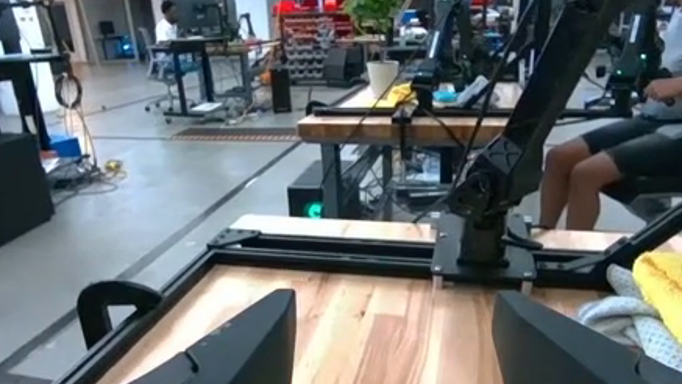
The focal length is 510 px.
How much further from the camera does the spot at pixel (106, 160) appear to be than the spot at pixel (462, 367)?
About 3750 mm
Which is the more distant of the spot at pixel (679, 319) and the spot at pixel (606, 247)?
The spot at pixel (606, 247)
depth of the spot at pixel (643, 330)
About 463 mm
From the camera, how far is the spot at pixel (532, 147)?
About 529 mm
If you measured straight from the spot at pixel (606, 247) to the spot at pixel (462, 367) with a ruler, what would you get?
About 296 mm
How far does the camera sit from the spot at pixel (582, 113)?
About 1548 mm
